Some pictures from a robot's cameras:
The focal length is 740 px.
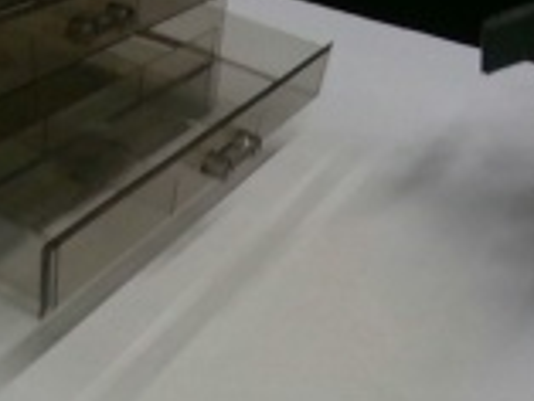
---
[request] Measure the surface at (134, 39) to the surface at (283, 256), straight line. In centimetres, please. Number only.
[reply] 12.3
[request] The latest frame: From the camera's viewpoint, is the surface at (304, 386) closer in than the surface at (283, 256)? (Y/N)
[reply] Y.
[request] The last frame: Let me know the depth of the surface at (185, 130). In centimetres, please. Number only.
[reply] 41.8
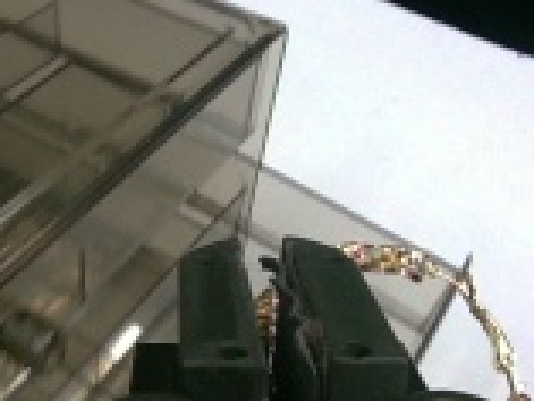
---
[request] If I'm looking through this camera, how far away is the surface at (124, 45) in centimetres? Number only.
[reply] 20.9
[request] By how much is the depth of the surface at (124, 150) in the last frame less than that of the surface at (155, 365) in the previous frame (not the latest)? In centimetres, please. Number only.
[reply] 12.1
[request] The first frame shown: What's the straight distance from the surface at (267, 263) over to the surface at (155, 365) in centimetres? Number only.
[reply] 8.5
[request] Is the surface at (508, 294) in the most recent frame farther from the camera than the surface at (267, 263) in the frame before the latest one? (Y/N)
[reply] N.
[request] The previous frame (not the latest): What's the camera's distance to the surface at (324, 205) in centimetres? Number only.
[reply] 38.6
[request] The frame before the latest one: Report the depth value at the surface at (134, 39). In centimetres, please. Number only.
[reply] 35.0
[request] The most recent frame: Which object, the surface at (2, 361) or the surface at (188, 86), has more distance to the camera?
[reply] surface at (188, 86)
